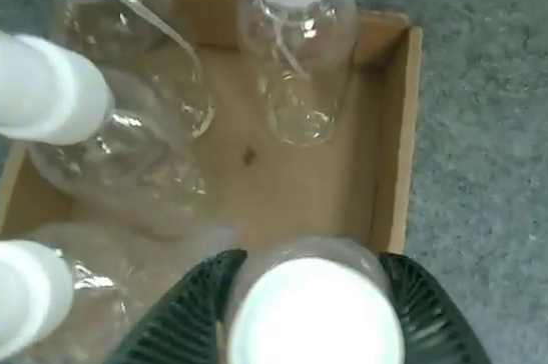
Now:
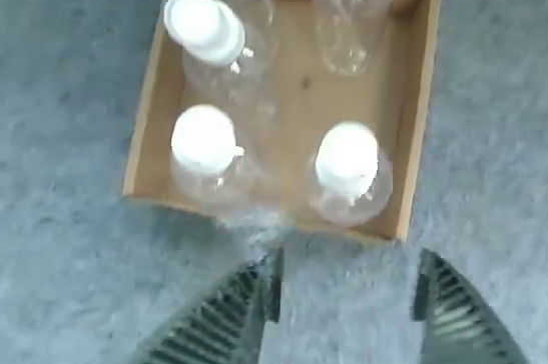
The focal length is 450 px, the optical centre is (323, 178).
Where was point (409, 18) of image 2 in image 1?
[381, 72]
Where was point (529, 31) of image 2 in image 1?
[533, 90]
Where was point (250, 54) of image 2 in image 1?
[135, 123]
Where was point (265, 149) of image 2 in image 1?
[193, 246]
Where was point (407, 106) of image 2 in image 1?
[383, 187]
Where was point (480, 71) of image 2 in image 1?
[475, 140]
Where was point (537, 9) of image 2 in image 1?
[541, 63]
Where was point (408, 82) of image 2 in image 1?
[383, 155]
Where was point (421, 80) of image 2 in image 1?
[400, 155]
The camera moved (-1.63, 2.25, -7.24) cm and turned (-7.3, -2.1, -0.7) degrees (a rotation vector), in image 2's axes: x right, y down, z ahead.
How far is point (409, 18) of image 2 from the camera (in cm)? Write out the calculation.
In image 1: (381, 72)
Lens distortion: small
Corrected for the turn = (381, 72) rotated by (7.3, 2.1, 0.7) degrees = (402, 9)
Disparity in y = 9 - 18 = -9 px, too small to triangulate
Depth: about 29.5 cm
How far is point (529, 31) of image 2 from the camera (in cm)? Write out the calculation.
In image 1: (533, 90)
Lens distortion: small
Corrected for the turn = (533, 90) rotated by (7.3, 2.1, 0.7) degrees = (563, 29)
Disparity in x = 563 - 529 = 34 px
Pixels from centre = 563 - 323 = 240 px
Depth = (focal length * move right - pixels from centre * move ahead) / disparity = (450 * (-1.63) - 240 * (-7.24)) / 34 = (-733.5 - (-1737.6)) / 34 = 1004.1 / 34 = 29.5 cm
